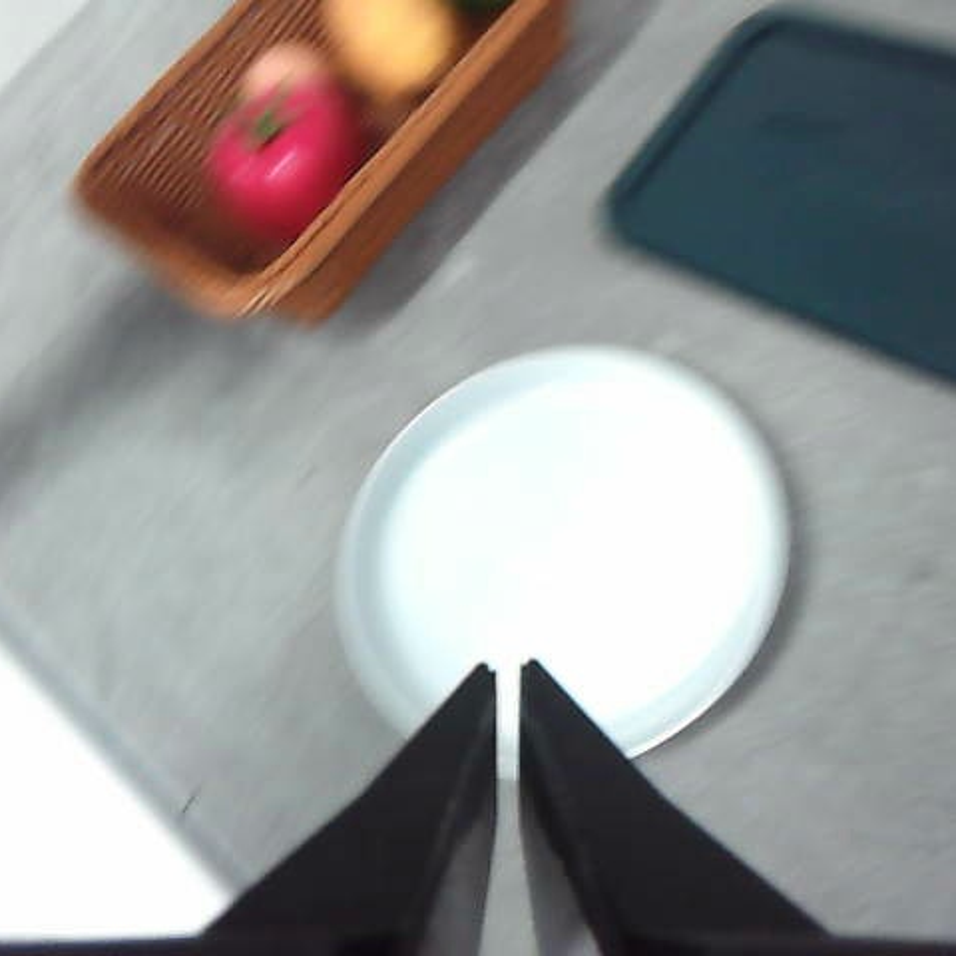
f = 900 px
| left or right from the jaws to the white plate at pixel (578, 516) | Right. |
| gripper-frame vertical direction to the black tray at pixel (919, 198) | Up. |
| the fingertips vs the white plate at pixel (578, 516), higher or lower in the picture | Lower. |
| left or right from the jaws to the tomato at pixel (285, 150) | Left. |
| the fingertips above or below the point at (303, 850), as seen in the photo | Above. |
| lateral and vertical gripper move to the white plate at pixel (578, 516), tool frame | 32 millimeters right, then 85 millimeters down. |
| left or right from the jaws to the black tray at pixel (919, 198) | Right. |
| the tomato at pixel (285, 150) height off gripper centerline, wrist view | 60 millimeters up. |
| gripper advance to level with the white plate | 250 millimeters. |
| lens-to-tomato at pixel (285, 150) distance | 467 millimeters. |
